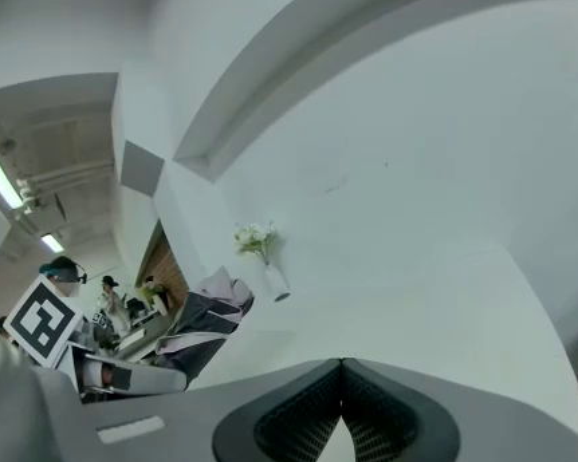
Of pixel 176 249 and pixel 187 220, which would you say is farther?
pixel 176 249

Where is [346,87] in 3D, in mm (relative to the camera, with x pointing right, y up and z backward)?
(133, 390, -481)

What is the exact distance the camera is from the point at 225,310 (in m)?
0.261

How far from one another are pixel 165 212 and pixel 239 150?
0.549 m

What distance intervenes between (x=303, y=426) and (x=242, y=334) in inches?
22.16

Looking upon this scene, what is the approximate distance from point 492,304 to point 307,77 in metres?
0.722

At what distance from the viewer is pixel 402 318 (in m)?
0.291

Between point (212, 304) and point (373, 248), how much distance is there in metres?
0.442

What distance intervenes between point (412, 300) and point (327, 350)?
0.191 meters

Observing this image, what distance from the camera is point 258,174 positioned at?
78.2 cm

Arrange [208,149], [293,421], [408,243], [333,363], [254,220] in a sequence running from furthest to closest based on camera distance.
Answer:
1. [208,149]
2. [254,220]
3. [408,243]
4. [333,363]
5. [293,421]

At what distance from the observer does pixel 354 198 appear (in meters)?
0.543

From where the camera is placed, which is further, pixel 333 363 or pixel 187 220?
pixel 187 220

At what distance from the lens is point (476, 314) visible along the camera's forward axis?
0.641ft

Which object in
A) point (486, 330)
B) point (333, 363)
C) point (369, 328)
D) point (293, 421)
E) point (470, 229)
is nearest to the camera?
point (293, 421)

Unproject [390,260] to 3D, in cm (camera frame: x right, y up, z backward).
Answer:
(27.8, -7.8, -50.4)

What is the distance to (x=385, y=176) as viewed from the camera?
1.546ft

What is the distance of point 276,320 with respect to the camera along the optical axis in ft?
1.797

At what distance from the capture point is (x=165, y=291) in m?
2.522

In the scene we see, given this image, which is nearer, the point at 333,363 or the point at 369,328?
the point at 333,363

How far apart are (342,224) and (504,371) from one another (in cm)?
51.9

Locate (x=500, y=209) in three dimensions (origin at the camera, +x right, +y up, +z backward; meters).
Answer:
(0.455, 0.067, -0.295)

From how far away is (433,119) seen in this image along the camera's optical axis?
36.1 centimetres
